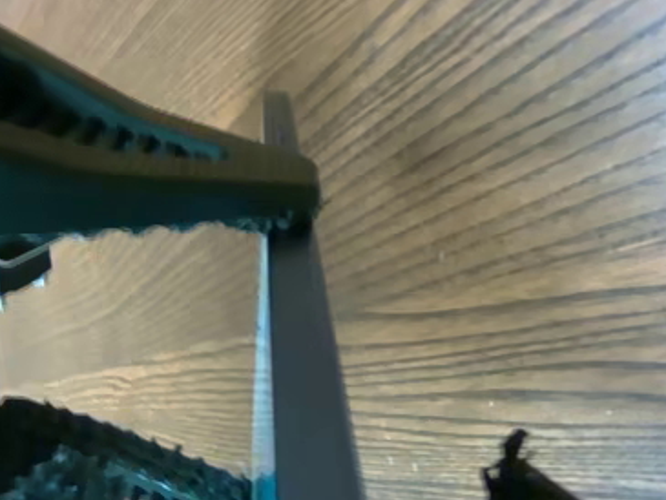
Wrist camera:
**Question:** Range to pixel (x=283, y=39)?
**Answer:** Approx. 28.5 cm.

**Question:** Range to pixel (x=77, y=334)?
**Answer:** Approx. 49.2 cm.

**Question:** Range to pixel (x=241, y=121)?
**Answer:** Approx. 31.1 cm.

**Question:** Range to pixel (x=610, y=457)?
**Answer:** Approx. 19.0 cm.

